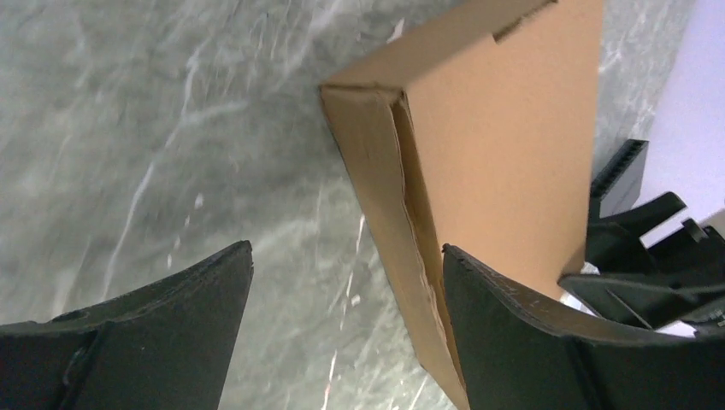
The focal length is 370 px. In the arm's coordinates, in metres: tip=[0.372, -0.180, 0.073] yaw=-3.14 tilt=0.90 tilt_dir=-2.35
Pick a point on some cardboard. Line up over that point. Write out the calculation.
Cardboard: pixel (462, 110)
Going straight down, the gripper lands at: (275, 215)
Error right in the picture ≈ 0.062 m
Error up in the picture ≈ 0.054 m
Picture right, in the arm's axes = (cos(yaw), sin(yaw)) = (cos(-3.14), sin(-3.14)) = (-1.000, -0.002)
Picture up, in the arm's axes = (-sin(yaw), cos(yaw)) = (0.002, -1.000)
Move = error right · picture right + error up · picture up = 0.062 · (-1.000, -0.002) + 0.054 · (0.002, -1.000) = (-0.062, -0.054) m
Goal = tip + move = (0.372, -0.180) + (-0.062, -0.054) = (0.310, -0.234) m
Distance to move = √((-0.062)² + (-0.054)²) = 0.082 m
Lined up before moving (within 0.02 m)? 0.082 ≥ 0.02, so no
